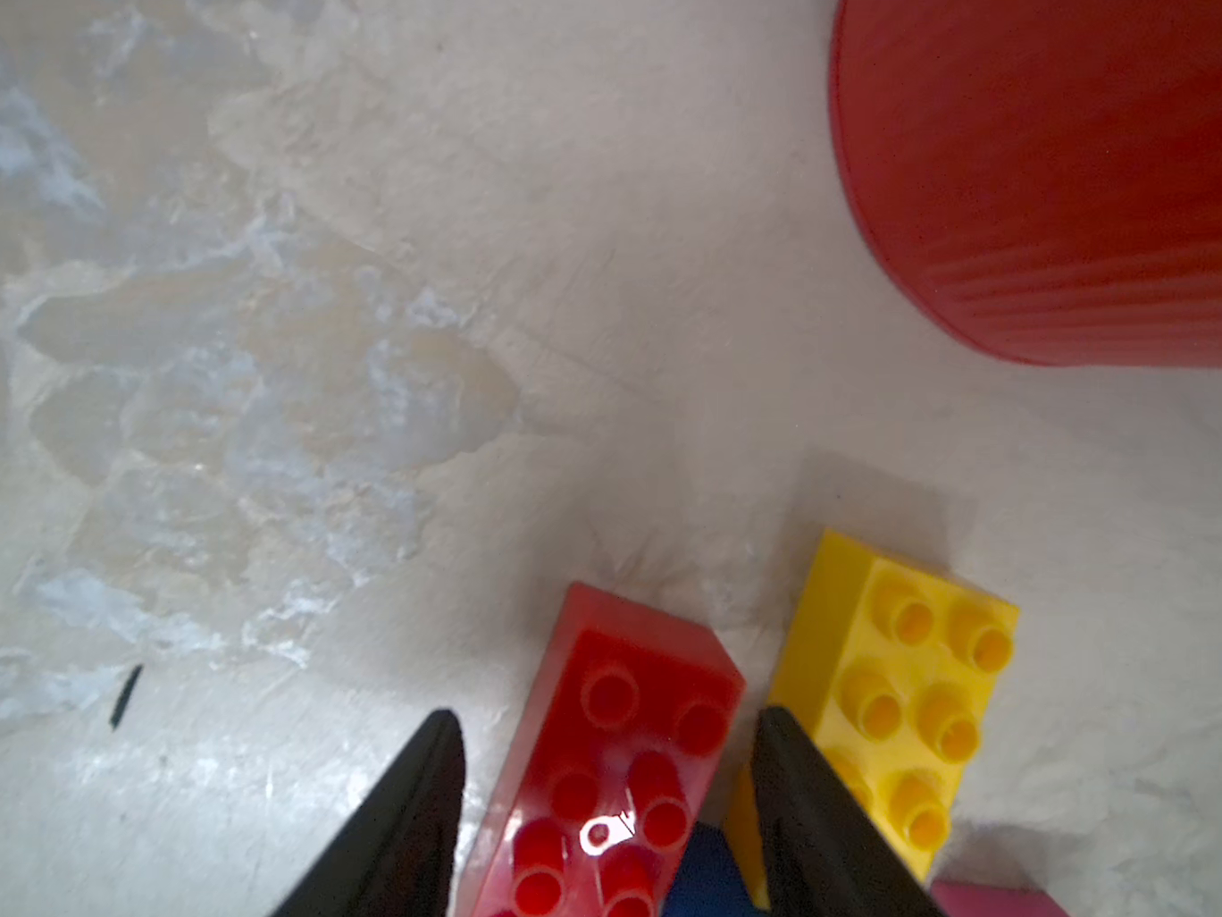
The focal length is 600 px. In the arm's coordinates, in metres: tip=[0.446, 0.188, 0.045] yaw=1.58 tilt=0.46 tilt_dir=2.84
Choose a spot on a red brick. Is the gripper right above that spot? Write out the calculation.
Red brick: at (623, 789)
Where the gripper would land: (608, 737)
Error right in the image ≈ 0.003 m
Error up in the image ≈ -0.010 m
Image right, in the arm's axes = (cos(yaw), sin(yaw)) = (cos(1.58), sin(1.58)) = (-0.009, 1.000)
Image up, in the arm's axes = (-sin(yaw), cos(yaw)) = (-1.000, -0.009)
Move = error right * image right + error up * image up = 0.003 * (-0.009, 1.000) + (-0.010) * (-1.000, -0.009) = (0.010, 0.003) m
New position = tip + move = (0.446, 0.188) + (0.010, 0.003) = (0.456, 0.191) m
Distance to move = sqrt(0.010^2 + 0.003^2) = 0.010 m
Lined up (within 0.02 m)? 0.010 < 0.02, so yes
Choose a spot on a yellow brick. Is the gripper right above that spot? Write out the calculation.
Yellow brick: at (903, 694)
Where the gripper would land: (608, 737)
Error right in the image ≈ 0.055 m
Error up in the image ≈ 0.001 m
Image right, in the arm's axes = (cos(yaw), sin(yaw)) = (cos(1.58), sin(1.58)) = (-0.009, 1.000)
Image up, in the arm's axes = (-sin(yaw), cos(yaw)) = (-1.000, -0.009)
Move = error right * image right + error up * image up = 0.055 * (-0.009, 1.000) + 0.001 * (-1.000, -0.009) = (-0.001, 0.055) m
New position = tip + move = (0.446, 0.188) + (-0.001, 0.055) = (0.445, 0.243) m
Distance to move = sqrt((-0.001)^2 + 0.055^2) = 0.055 m
Lined up (within 0.02 m)? 0.055 >= 0.02, so no
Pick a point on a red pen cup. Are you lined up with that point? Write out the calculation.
Red pen cup: at (1153, 111)
Where the gripper would land: (608, 737)
Error right in the image ≈ 0.054 m
Error up in the image ≈ 0.082 m
Image right, in the arm's axes = (cos(yaw), sin(yaw)) = (cos(1.58), sin(1.58)) = (-0.009, 1.000)
Image up, in the arm's axes = (-sin(yaw), cos(yaw)) = (-1.000, -0.009)
Move = error right * image right + error up * image up = 0.054 * (-0.009, 1.000) + 0.082 * (-1.000, -0.009) = (-0.082, 0.053) m
New position = tip + move = (0.446, 0.188) + (-0.082, 0.053) = (0.364, 0.241) m
Distance to move = sqrt((-0.082)^2 + 0.053^2) = 0.098 m
Lined up (within 0.02 m)? 0.098 >= 0.02, so no
